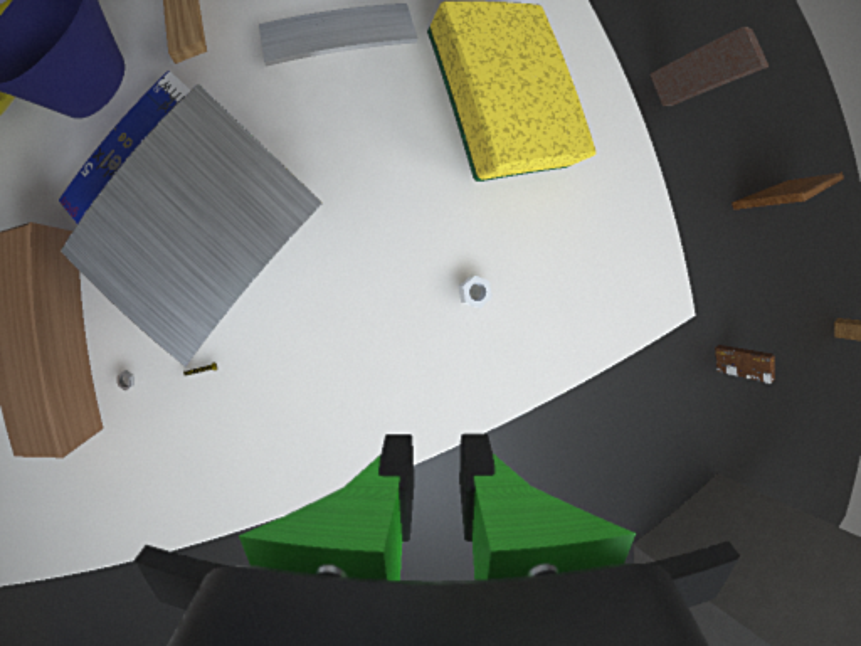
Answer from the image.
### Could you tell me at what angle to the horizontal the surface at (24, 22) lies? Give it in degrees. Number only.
81

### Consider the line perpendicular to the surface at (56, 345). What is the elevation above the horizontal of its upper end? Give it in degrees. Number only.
0

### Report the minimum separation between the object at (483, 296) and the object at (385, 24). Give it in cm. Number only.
15.1

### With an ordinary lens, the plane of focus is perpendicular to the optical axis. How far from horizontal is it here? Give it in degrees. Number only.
16

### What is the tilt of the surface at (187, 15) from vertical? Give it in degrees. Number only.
89

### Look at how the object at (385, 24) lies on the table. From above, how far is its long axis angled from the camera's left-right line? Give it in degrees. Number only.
15

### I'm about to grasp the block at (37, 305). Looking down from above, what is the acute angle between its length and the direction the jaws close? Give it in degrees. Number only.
86

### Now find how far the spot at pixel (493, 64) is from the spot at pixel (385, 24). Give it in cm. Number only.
7.3

